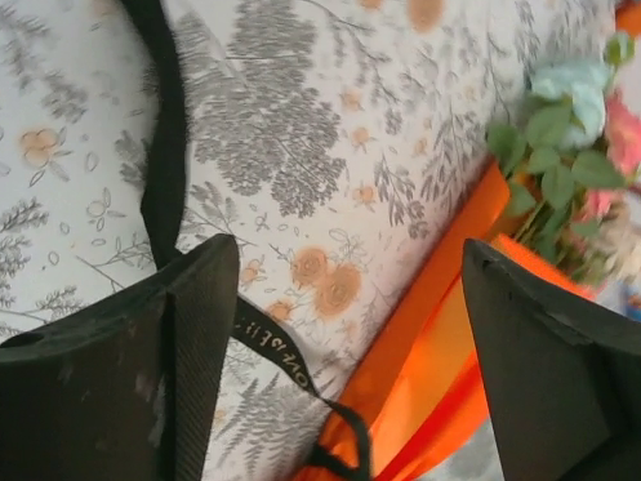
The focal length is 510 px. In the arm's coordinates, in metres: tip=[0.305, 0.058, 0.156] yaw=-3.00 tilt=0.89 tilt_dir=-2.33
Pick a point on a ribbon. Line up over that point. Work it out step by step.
Ribbon: pixel (169, 130)
Spot straight below the gripper: (144, 144)
Offset right in the picture ≈ 0.014 m
Offset up in the picture ≈ 0.005 m
Picture right, in the arm's axes = (cos(yaw), sin(yaw)) = (cos(-3.00), sin(-3.00)) = (-0.990, -0.141)
Picture up, in the arm's axes = (-sin(yaw), cos(yaw)) = (0.141, -0.990)
Move = offset right * picture right + offset up * picture up = 0.014 * (-0.990, -0.141) + 0.005 * (0.141, -0.990) = (-0.013, -0.007) m
New position = tip + move = (0.305, 0.058) + (-0.013, -0.007) = (0.292, 0.051) m
Distance to move = sqrt((-0.013)^2 + (-0.007)^2) = 0.015 m
Already lined up (within 0.02 m)? 0.015 < 0.02, so yes
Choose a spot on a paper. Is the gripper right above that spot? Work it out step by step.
Paper: pixel (453, 350)
Spot straight below the gripper: (144, 144)
Offset right in the picture ≈ 0.226 m
Offset up in the picture ≈ -0.226 m
Picture right, in the arm's axes = (cos(yaw), sin(yaw)) = (cos(-3.00), sin(-3.00)) = (-0.990, -0.141)
Picture up, in the arm's axes = (-sin(yaw), cos(yaw)) = (0.141, -0.990)
Move = offset right * picture right + offset up * picture up = 0.226 * (-0.990, -0.141) + (-0.226) * (0.141, -0.990) = (-0.256, 0.192) m
New position = tip + move = (0.305, 0.058) + (-0.256, 0.192) = (0.049, 0.250) m
Distance to move = sqrt((-0.256)^2 + 0.192^2) = 0.320 m
Lined up (within 0.02 m)? 0.320 >= 0.02, so no
